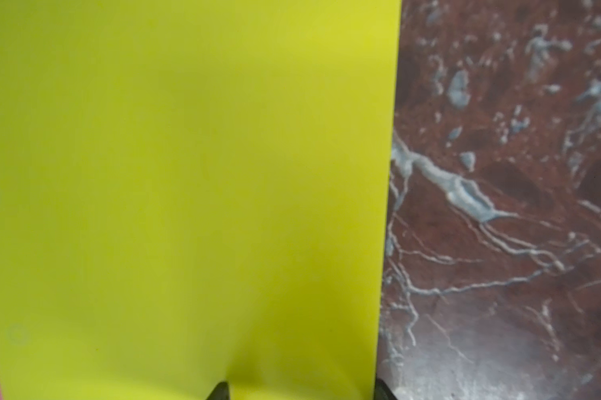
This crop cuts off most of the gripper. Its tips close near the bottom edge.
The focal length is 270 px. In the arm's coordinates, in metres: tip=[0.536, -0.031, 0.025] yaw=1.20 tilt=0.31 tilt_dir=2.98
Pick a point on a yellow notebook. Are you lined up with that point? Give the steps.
Yellow notebook: at (164, 147)
Spot straight below the gripper: (298, 390)
Offset right in the picture ≈ -0.040 m
Offset up in the picture ≈ 0.078 m
Picture right, in the arm's axes = (cos(yaw), sin(yaw)) = (cos(1.20), sin(1.20)) = (0.362, 0.932)
Picture up, in the arm's axes = (-sin(yaw), cos(yaw)) = (-0.932, 0.362)
Move = offset right · picture right + offset up · picture up = -0.040 · (0.362, 0.932) + 0.078 · (-0.932, 0.362) = (-0.087, -0.009) m
New position = tip + move = (0.536, -0.031) + (-0.087, -0.009) = (0.449, -0.040) m
Length of the move = √((-0.087)² + (-0.009)²) = 0.087 m
Lined up (within 0.02 m)? 0.087 ≥ 0.02, so no
